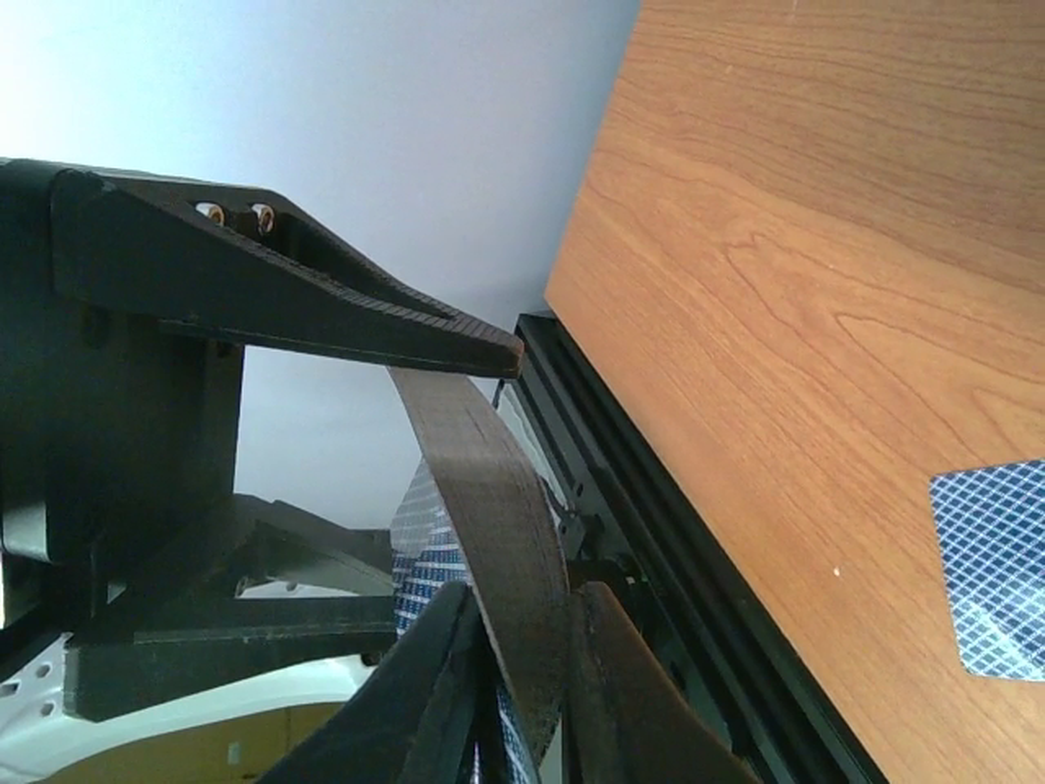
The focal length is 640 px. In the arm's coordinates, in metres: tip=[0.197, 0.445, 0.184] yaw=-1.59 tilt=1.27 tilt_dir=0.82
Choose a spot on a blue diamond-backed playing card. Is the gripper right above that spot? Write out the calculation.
Blue diamond-backed playing card: pixel (988, 510)
Where the gripper would land: right of the image
Error right in the image ~ -0.039 m
Error up in the image ~ 0.023 m
Image right, in the arm's axes = (cos(yaw), sin(yaw)) = (cos(-1.59), sin(-1.59)) = (-0.019, -1.000)
Image up, in the arm's axes = (-sin(yaw), cos(yaw)) = (1.000, -0.019)
Move = error right * image right + error up * image up = -0.039 * (-0.019, -1.000) + 0.023 * (1.000, -0.019) = (0.024, 0.039) m
New position = tip + move = (0.197, 0.445) + (0.024, 0.039) = (0.221, 0.484) m
Length of the move = sqrt(0.024**2 + 0.039**2) = 0.046 m
Lined up (within 0.02 m)? 0.046 >= 0.02, so no
